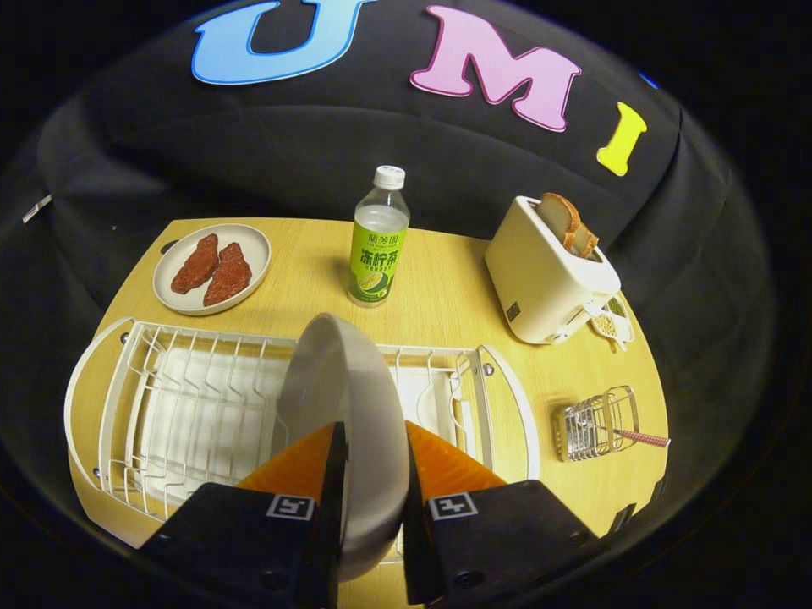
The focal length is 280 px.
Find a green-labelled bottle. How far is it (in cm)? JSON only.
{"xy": [378, 241], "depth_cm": 28.3}
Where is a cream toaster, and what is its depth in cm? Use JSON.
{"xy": [544, 274], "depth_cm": 30.5}
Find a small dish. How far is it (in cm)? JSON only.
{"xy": [612, 326], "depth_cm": 38.8}
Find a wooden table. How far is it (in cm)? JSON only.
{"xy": [452, 305], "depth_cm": 39.4}
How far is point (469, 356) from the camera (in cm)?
27.8
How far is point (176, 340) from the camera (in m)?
0.29
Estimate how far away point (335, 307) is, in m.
0.37
